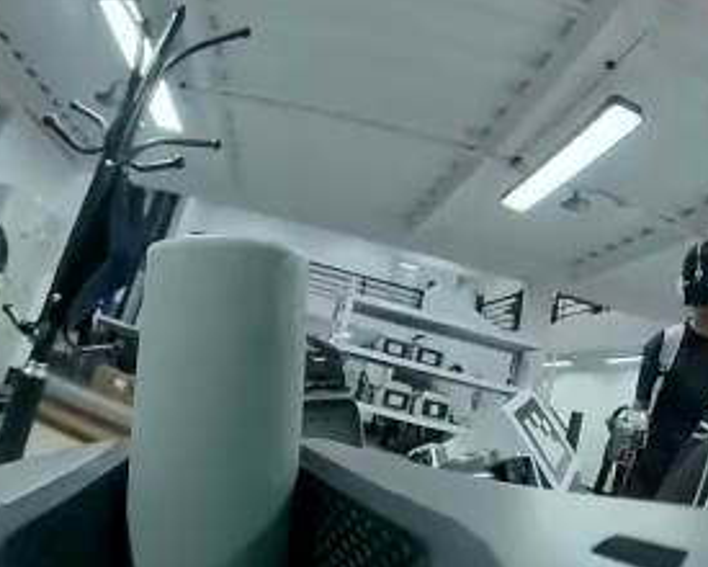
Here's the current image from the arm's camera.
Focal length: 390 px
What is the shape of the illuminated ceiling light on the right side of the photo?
A long, narrow rectangle
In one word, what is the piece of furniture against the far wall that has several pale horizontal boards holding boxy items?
Shelves
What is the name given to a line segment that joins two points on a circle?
A chord
Can you tell how far the coat rack at <114, 202> is from the camera?
Approx. 0.52 meters
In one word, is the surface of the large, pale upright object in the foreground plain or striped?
Plain
